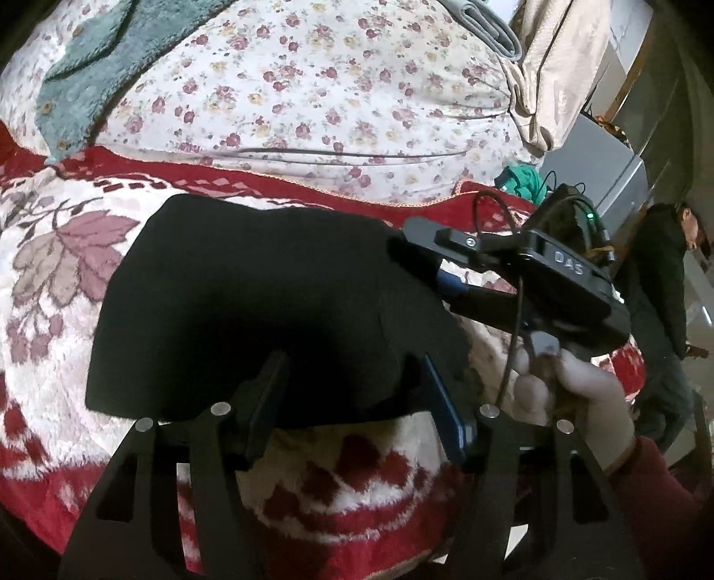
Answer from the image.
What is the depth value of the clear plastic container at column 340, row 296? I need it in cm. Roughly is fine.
not found
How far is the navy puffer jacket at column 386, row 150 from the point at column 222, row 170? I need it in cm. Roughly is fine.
can't see any navy puffer jacket
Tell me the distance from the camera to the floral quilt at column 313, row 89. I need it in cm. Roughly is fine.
38
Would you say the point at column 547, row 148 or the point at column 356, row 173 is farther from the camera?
point at column 547, row 148
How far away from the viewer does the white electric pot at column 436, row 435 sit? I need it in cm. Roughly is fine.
not in frame
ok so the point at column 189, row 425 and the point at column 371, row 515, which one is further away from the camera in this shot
point at column 371, row 515
